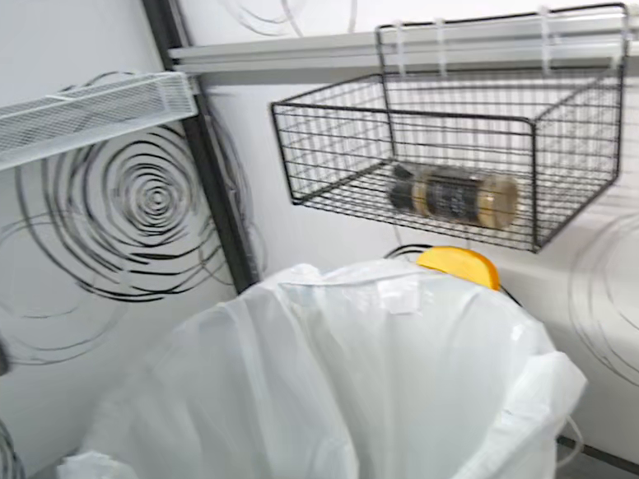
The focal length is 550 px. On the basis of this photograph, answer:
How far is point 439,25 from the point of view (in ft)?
1.78

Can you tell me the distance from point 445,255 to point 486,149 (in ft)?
0.36

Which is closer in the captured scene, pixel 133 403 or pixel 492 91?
pixel 133 403

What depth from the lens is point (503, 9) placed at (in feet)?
1.72

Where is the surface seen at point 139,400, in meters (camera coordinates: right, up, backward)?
(-0.107, -0.095, -0.365)

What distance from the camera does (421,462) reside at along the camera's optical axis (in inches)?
16.73

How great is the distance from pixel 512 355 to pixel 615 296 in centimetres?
29.0

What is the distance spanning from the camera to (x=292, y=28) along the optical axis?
757 millimetres

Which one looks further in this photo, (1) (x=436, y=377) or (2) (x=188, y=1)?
(2) (x=188, y=1)

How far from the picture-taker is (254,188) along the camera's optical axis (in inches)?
37.74

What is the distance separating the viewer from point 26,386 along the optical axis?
85.6cm

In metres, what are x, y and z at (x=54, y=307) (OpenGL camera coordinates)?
(-0.355, -0.098, -0.872)

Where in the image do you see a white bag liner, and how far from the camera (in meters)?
(321, 393), 0.440 meters

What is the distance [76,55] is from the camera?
0.86m

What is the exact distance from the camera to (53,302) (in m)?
0.87

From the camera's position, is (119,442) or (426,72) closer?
(119,442)

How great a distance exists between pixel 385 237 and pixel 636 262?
0.35m

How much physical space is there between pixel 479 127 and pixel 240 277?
1.921ft
